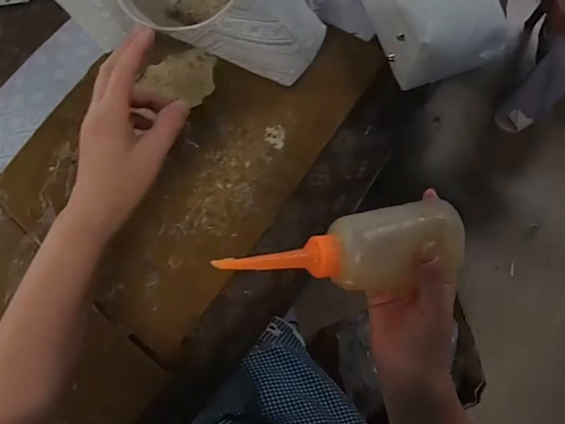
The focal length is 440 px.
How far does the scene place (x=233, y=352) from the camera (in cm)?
42.5

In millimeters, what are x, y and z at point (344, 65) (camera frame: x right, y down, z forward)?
(71, -162, 472)

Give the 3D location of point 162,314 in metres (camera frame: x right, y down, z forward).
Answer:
(-0.110, 0.097, 0.395)

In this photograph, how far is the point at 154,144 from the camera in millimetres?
324

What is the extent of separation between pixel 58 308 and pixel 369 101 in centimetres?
35.9

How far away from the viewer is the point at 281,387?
22.80 inches

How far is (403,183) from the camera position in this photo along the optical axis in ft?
3.992

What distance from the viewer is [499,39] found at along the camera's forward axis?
442 mm

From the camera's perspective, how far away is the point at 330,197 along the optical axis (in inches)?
17.52

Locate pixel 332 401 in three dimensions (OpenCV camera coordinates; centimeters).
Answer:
(7.2, 26.4, 57.6)

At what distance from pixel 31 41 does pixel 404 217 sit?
540 millimetres

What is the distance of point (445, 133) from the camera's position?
3.983ft

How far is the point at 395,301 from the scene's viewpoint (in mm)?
380

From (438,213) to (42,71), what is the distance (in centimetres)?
49.3

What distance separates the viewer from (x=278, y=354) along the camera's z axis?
0.616 meters
